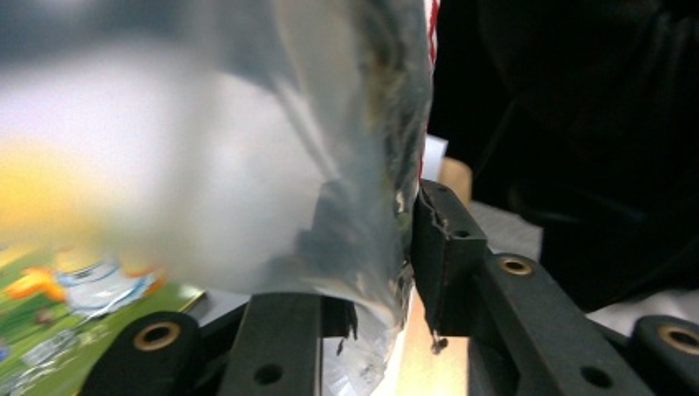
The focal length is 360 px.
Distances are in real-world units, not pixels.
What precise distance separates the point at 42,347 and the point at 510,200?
1.380 ft

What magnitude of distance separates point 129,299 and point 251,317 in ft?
0.589

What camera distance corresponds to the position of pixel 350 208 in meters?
0.074

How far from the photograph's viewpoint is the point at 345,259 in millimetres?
76

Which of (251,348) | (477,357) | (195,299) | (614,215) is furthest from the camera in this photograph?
(614,215)

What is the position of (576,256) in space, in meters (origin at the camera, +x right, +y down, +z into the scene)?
(0.243, 0.062, 0.382)

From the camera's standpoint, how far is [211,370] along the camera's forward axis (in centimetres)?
6.0

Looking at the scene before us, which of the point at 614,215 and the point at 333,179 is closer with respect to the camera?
the point at 333,179

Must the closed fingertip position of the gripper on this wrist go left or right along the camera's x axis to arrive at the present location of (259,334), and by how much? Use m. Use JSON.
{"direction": "left", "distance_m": 0.024}

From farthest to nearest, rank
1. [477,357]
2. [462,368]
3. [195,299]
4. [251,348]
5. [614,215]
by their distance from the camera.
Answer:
1. [614,215]
2. [462,368]
3. [195,299]
4. [477,357]
5. [251,348]

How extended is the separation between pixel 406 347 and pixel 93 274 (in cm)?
20.5

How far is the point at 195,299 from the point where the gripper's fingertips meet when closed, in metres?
0.155

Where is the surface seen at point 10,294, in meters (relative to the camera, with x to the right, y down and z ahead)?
(-0.176, 0.050, 0.185)

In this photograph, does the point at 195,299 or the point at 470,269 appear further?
the point at 195,299

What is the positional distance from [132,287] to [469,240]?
205 millimetres

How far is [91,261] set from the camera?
0.213 metres

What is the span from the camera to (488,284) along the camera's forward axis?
0.222 feet

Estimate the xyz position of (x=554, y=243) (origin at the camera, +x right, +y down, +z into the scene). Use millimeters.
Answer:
(226, 50, 392)

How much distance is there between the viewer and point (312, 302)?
64mm

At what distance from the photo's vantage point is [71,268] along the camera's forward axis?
20.5cm

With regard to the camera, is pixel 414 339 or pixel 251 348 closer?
pixel 251 348

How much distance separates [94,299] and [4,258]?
2.47 inches

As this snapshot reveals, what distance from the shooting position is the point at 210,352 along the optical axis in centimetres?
6.2

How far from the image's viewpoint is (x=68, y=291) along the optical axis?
0.635ft

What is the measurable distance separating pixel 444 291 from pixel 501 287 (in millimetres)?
15

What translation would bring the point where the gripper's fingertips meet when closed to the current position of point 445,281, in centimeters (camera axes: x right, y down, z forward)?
(1.1, 1.0, -3.8)

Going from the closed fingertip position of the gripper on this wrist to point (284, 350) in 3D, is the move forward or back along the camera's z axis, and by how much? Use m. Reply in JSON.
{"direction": "back", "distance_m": 0.061}
